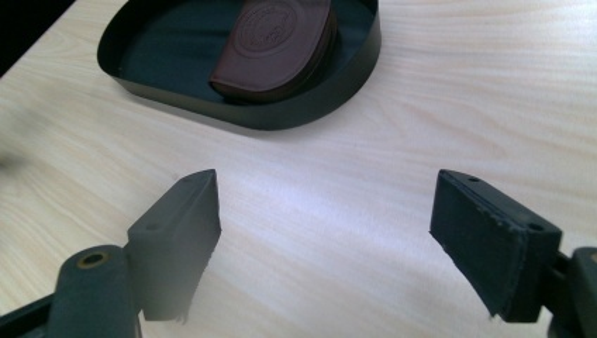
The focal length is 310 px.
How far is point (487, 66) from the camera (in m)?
0.196
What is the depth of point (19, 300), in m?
0.231
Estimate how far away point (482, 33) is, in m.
0.209
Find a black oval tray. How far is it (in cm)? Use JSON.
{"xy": [165, 37], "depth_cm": 33.7}
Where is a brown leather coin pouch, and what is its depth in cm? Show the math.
Pixel: (279, 47)
Edge pixels: (223, 51), (331, 51)
Size in the image = 331 - 223 = 108 px
Actual size ~ 8.4 cm
Distance from the camera = focal length * actual size / size in the image = 310 * 8.4 / 108 = 24.1 cm
